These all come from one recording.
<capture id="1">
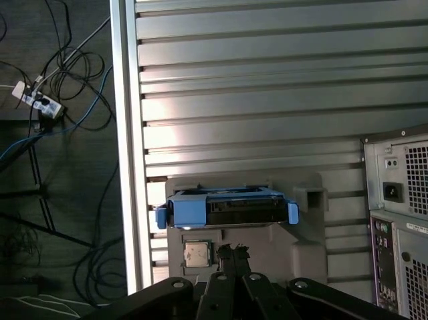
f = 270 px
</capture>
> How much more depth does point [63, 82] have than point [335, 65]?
It's 84.1 cm farther away.
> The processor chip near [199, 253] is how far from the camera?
Approximately 35.1 cm.
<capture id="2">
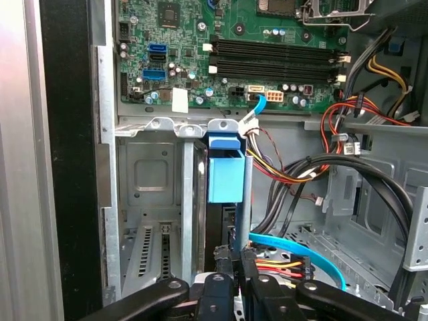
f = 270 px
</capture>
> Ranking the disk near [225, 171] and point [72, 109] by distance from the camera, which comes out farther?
The disk near [225, 171] sits farther back.
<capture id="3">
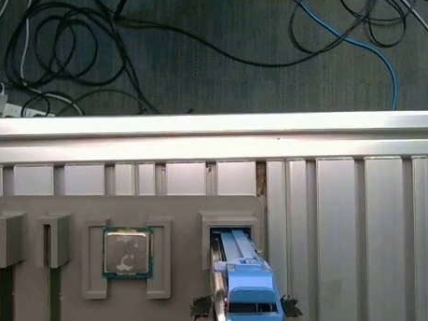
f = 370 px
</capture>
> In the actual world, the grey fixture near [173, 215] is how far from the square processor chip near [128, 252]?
approx 4.3 cm
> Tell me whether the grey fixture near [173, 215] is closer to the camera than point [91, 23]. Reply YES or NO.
YES.
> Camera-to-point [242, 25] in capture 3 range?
114.6 cm or so.
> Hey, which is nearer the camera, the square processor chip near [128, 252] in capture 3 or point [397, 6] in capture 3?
The closer one is the square processor chip near [128, 252] in capture 3.
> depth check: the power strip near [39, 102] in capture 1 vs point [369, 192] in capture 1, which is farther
The power strip near [39, 102] in capture 1 is the more distant one.
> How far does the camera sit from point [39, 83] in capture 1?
Looks like 120.3 cm.
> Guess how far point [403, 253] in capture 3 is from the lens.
I'd estimate 29.2 cm.
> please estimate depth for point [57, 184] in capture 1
Somewhere near 120.4 cm.
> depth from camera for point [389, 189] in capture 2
That's 22.8 cm.
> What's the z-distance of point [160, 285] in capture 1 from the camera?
Around 10.6 cm.
